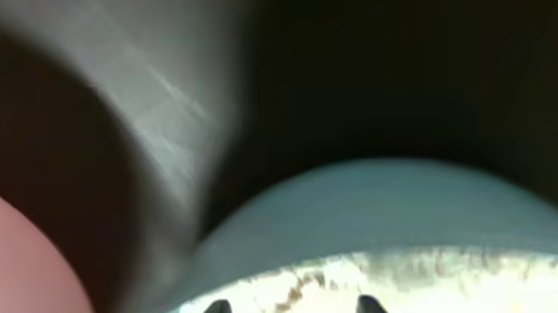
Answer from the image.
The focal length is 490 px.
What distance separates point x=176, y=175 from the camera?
4.3 inches
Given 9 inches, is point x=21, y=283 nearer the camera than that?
Yes
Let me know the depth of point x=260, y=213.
4.2 inches
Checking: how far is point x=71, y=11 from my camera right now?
3.8 inches
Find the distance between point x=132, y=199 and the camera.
4.5 inches
